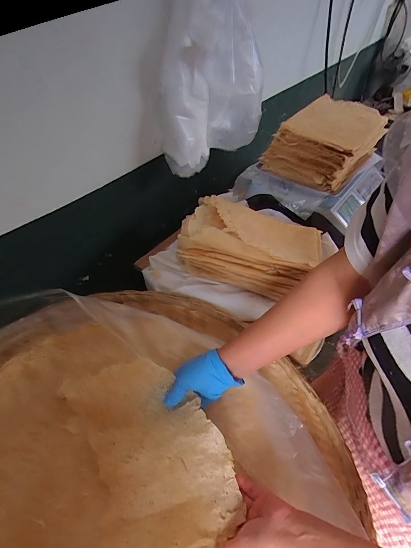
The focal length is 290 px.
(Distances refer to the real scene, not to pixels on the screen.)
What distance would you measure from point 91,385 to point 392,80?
252.4 centimetres

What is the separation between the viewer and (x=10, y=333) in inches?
20.92

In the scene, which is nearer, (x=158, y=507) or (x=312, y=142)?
(x=158, y=507)

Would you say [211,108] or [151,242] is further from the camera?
[151,242]

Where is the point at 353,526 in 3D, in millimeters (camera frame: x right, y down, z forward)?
(177, 302, 349)

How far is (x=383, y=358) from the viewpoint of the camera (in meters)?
0.28

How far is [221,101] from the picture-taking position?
611 millimetres

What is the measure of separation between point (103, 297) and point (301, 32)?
3.733 feet

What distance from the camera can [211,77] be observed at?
1.903 ft

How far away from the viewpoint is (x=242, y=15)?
0.53 m

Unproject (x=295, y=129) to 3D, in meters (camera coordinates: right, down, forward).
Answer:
(0.214, -0.344, 0.695)

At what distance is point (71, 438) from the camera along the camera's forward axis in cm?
46.3

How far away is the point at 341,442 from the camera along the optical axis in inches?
16.66

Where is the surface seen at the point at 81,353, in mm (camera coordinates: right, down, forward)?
(-232, 150, 546)

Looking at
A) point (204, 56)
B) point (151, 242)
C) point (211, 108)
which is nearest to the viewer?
point (204, 56)

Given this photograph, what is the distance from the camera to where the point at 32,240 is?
0.55 metres

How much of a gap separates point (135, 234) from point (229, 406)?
50.3 centimetres

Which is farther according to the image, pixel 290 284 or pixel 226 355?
pixel 290 284

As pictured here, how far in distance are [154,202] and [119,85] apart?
15.23 inches

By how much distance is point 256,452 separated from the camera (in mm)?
448

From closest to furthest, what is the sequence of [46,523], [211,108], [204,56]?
[46,523], [204,56], [211,108]

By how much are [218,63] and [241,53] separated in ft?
0.15

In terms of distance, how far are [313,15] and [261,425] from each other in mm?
1333
